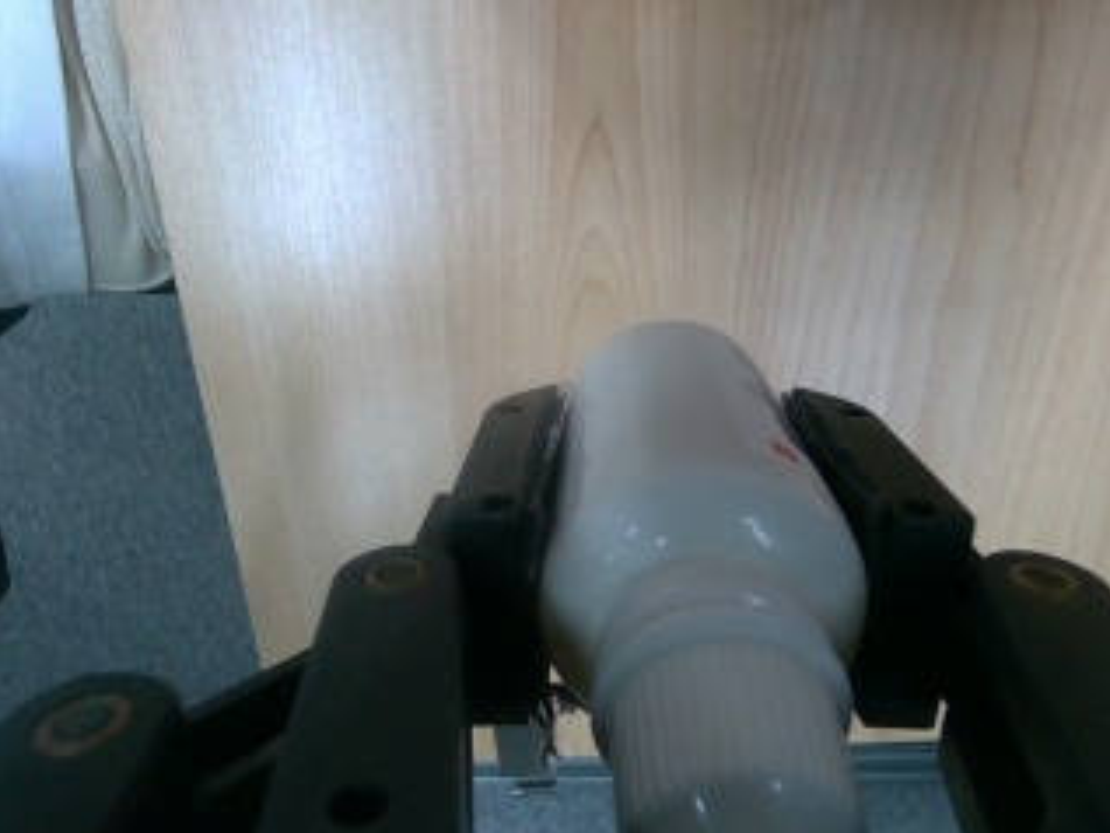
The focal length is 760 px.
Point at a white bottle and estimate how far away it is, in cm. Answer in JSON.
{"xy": [705, 586], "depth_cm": 6.5}
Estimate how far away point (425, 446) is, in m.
0.254
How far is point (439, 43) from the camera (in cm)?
20.5
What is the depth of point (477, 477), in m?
0.082
